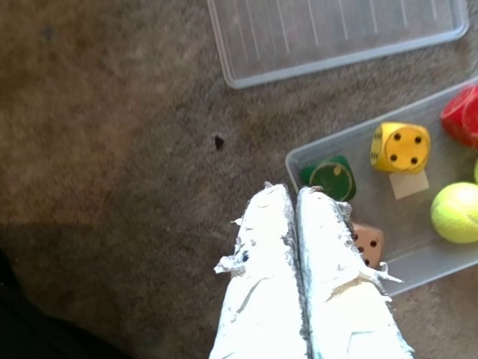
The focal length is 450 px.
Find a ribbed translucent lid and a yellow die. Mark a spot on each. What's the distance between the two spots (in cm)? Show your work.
Ribbed translucent lid: at (336, 17), depth ≈ 50.6 cm
Yellow die: at (400, 147), depth ≈ 47.4 cm
Gap in the image plane ≈ 16.4 cm
Depth gap = 50.6 - 47.4 = 3.2 cm
Straight-line distance = √(gap in the image plane² + depth gap²) = √(16.4² + 3.2²) = 16.7 cm
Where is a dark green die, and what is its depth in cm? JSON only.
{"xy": [330, 176], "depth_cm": 48.0}
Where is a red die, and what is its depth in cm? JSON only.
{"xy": [475, 116], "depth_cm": 47.0}
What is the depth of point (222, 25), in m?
0.51
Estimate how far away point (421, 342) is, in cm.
56.6
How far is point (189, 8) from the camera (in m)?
0.51
